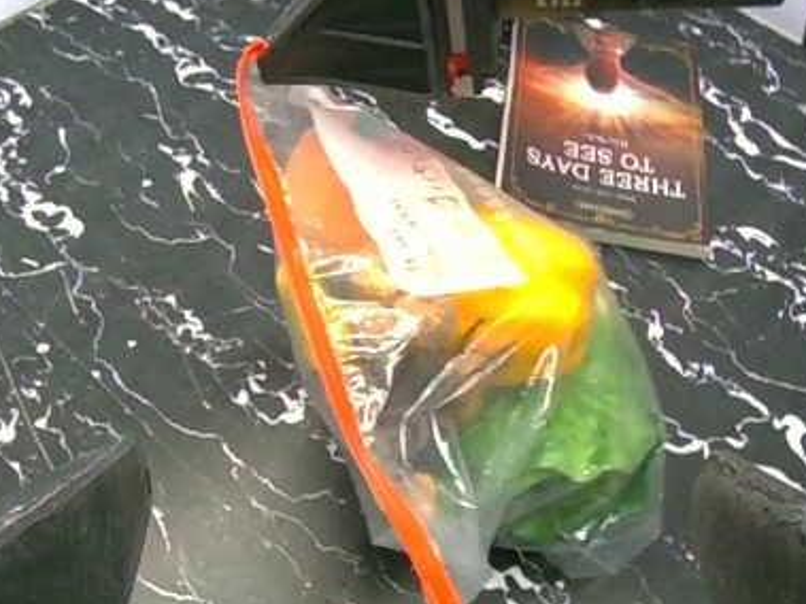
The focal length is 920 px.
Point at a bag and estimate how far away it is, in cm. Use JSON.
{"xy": [466, 345], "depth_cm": 35.4}
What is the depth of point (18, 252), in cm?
55.2
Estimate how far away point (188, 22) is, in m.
0.685
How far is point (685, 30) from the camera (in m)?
0.736
